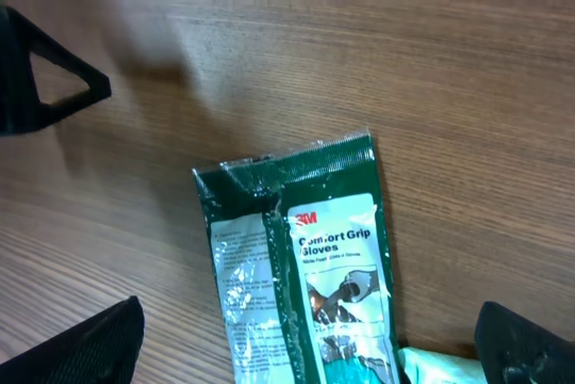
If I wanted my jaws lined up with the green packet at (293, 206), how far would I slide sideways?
1.3 cm to the left.
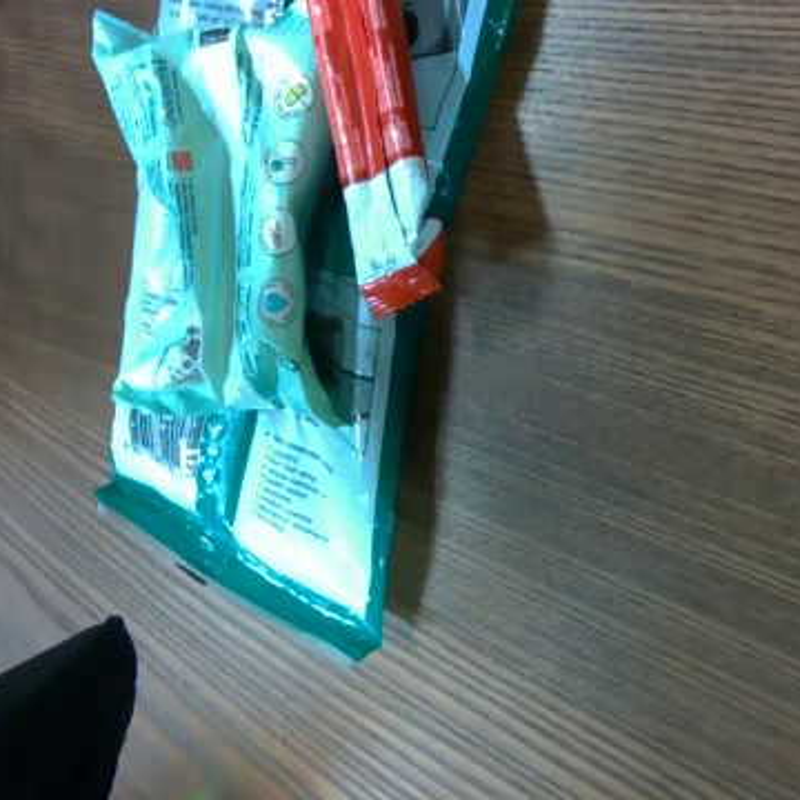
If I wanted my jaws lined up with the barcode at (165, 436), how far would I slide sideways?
11.8 cm to the left.
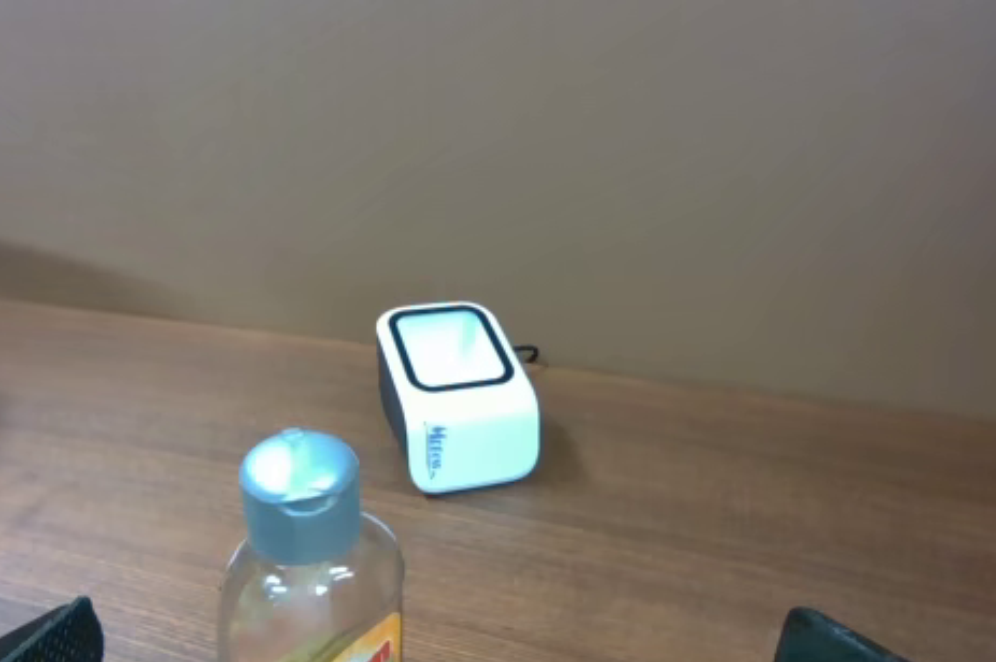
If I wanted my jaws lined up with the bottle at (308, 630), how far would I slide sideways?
3.5 cm to the left.
